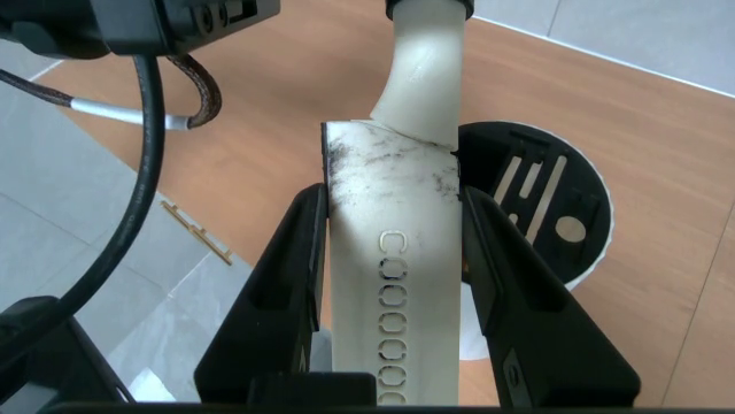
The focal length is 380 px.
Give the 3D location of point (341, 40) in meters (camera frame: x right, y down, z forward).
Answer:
(-0.050, -0.340, 0.767)

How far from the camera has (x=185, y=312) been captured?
1311 millimetres

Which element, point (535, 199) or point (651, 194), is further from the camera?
point (651, 194)

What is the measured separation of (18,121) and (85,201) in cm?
23.5

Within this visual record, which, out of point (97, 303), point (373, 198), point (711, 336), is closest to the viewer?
point (373, 198)

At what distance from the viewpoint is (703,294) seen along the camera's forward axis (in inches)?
16.27

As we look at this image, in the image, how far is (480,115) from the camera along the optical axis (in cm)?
59.6

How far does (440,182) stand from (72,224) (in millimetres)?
1082

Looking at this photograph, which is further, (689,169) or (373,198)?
(689,169)

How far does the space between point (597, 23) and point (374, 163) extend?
1.974 ft

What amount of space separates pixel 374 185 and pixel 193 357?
1322mm

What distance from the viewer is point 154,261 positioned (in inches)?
46.02

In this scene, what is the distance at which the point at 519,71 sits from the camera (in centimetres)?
65.2

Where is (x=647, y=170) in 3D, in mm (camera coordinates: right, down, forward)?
(387, -49, 509)

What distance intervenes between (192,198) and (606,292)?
576mm

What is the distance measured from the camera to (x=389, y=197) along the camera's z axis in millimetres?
139

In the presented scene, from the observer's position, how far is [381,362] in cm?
12.9

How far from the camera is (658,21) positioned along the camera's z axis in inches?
20.01

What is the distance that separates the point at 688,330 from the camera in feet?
1.300

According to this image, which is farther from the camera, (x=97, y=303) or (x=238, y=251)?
(x=97, y=303)

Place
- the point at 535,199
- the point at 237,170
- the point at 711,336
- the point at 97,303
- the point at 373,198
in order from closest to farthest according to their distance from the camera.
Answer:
the point at 373,198, the point at 535,199, the point at 711,336, the point at 237,170, the point at 97,303

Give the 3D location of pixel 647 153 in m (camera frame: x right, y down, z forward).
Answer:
(0.398, -0.074, 0.524)

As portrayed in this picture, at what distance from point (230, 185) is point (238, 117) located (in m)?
0.155
